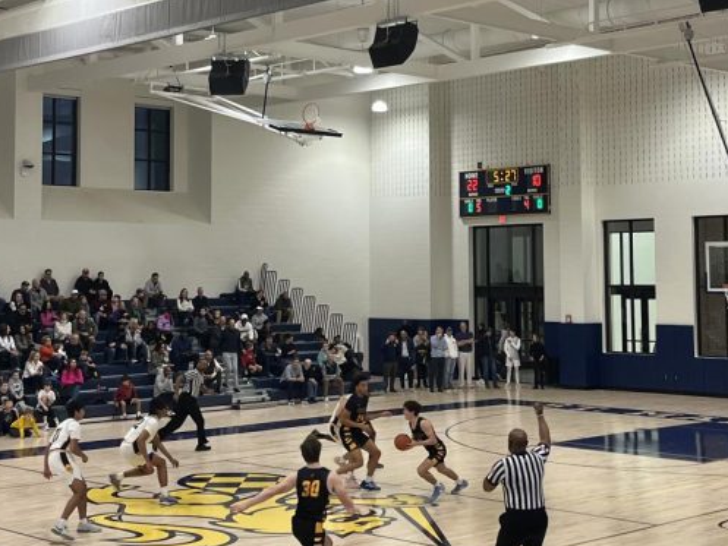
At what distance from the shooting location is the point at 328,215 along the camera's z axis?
34.3 m

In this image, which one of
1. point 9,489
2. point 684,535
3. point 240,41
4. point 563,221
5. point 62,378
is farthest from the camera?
point 563,221

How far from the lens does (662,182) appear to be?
92.7 ft

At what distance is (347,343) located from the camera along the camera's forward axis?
1302 inches

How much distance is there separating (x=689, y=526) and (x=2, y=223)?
19.3 m

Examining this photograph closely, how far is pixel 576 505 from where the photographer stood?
49.7 feet

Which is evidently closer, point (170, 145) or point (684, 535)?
point (684, 535)

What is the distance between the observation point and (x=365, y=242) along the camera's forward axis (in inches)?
1377

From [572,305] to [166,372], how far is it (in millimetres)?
9932

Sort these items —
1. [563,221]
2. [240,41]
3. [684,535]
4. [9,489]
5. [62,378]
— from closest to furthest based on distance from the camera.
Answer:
[684,535], [9,489], [240,41], [62,378], [563,221]

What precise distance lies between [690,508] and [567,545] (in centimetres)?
259

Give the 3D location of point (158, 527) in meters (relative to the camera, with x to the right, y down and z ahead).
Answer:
(-2.30, 2.85, 14.24)

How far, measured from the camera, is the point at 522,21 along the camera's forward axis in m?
20.3

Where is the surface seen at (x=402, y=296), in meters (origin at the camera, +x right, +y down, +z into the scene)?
(1.05, 0.61, 33.86)

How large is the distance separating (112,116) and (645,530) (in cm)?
2115

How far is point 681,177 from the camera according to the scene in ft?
91.5

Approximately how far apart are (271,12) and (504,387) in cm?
1915

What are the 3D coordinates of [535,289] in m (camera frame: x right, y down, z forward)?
(4.31, 0.38, 31.06)

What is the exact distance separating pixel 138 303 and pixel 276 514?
603 inches

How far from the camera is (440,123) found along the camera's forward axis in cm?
3270

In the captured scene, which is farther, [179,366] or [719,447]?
[179,366]

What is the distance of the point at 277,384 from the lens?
28.7m

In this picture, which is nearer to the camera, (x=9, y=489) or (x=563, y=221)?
(x=9, y=489)
